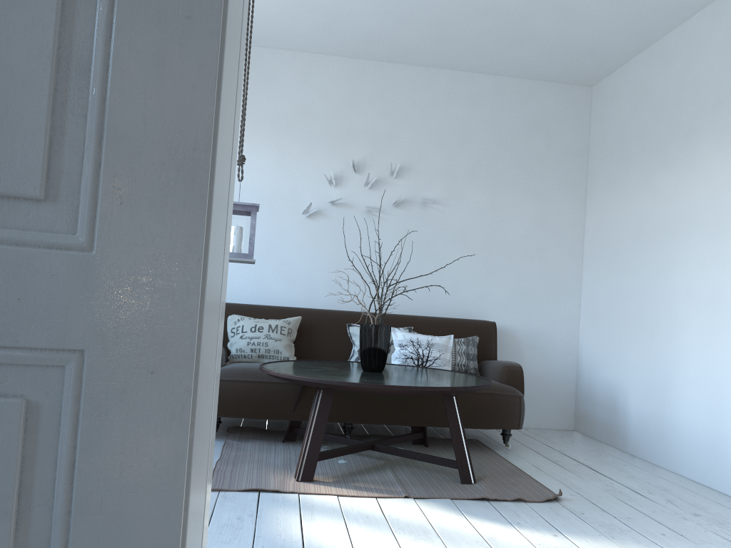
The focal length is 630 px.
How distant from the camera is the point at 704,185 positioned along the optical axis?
3.71m

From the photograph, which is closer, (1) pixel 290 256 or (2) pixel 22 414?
(2) pixel 22 414

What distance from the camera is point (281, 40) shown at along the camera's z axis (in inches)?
186

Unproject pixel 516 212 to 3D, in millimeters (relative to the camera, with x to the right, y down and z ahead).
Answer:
(1213, -590, 5086)

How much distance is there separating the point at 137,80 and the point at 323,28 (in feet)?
13.2

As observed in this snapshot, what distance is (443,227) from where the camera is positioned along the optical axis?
16.4 feet

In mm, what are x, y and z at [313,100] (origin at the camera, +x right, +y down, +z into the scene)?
(-400, -1434, 4896)

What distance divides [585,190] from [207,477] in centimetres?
471

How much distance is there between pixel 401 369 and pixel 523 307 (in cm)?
161

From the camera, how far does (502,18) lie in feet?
13.6

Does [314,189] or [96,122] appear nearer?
[96,122]

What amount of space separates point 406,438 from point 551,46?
115 inches

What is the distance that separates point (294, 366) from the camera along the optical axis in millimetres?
3606

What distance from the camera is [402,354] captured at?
434 cm

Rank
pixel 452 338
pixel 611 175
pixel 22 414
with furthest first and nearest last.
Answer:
pixel 611 175, pixel 452 338, pixel 22 414

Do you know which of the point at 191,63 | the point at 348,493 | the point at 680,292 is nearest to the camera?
the point at 191,63

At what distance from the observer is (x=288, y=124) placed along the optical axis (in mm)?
4865

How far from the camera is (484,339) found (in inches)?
187

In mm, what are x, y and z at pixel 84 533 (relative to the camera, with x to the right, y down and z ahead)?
(-322, 284, 725)

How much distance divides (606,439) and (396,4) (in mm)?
3343

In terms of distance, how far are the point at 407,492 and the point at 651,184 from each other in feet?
8.90

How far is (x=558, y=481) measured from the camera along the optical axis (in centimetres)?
340

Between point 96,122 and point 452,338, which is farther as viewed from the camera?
point 452,338
